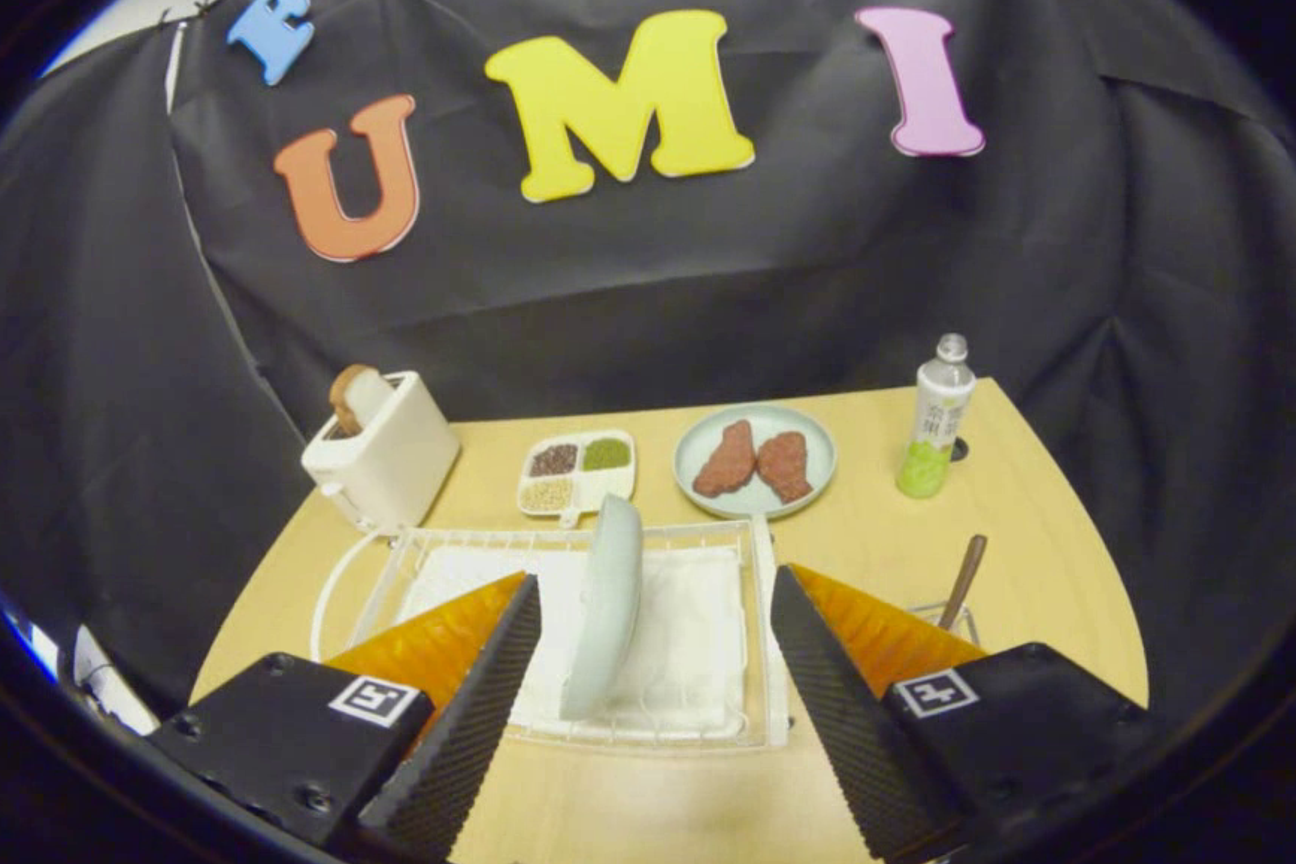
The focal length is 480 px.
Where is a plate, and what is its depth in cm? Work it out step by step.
Position in the image: (769, 418)
Endpoints: (674, 461), (835, 461)
Span in the image = 835 - 674 = 161 px
Actual span: about 19.7 cm
Distance = focal length * actual span / span in the image = 480 * 19.7 / 161 = 58.7 cm
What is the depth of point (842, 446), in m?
0.581
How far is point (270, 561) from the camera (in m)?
0.473
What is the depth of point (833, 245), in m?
0.634
